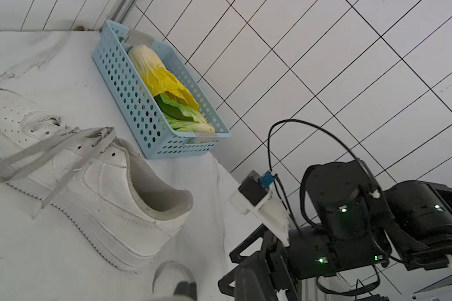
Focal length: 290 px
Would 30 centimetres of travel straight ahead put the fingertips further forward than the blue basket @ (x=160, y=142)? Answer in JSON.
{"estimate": false}
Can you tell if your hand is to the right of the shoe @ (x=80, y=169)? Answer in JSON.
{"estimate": true}
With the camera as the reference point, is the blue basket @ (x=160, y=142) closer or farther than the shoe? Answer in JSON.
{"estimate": "farther"}
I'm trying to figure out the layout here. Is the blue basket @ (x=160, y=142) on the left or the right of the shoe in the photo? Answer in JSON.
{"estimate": "right"}
